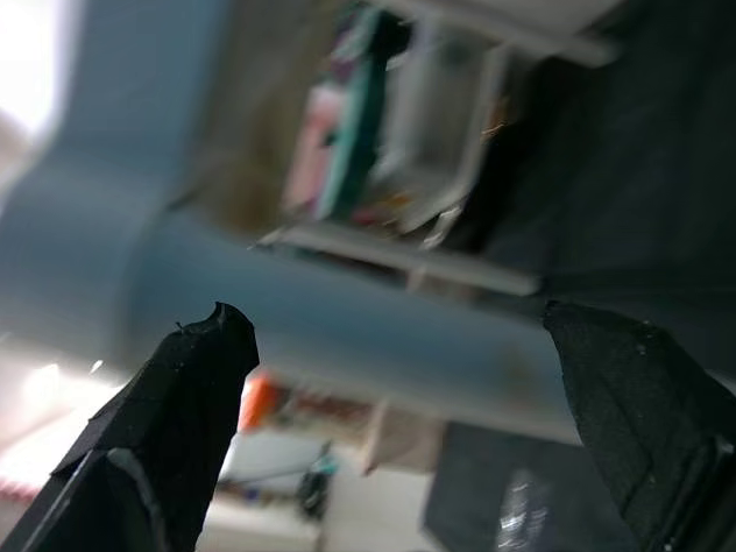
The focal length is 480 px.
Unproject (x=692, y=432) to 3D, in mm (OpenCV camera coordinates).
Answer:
(43, 21, 63)

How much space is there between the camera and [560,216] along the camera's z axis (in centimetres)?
84.2

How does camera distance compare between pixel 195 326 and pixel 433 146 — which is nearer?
pixel 195 326

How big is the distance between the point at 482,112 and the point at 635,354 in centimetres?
82.3

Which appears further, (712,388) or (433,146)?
(433,146)

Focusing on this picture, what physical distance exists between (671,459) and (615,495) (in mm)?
16

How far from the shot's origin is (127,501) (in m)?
0.064

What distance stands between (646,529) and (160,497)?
0.229 feet

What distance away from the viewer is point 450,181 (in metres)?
0.909

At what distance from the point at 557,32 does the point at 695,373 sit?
0.949 m

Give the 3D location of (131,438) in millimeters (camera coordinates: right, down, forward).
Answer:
(-31, 21, 63)

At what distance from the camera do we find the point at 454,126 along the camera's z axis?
897mm

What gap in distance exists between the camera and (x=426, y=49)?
935 mm

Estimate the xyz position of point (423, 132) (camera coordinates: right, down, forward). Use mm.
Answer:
(104, -266, 893)

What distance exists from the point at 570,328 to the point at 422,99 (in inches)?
33.85

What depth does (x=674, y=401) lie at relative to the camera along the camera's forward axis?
0.216 ft

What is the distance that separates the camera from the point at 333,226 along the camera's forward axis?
0.806 meters

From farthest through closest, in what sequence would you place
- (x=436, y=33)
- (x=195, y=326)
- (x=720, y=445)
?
(x=436, y=33)
(x=195, y=326)
(x=720, y=445)

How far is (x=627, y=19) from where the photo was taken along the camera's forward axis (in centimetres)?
82.5

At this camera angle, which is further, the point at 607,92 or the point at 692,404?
the point at 607,92

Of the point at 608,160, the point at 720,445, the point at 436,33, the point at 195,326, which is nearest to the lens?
the point at 720,445

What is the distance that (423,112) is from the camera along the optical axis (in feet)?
2.924
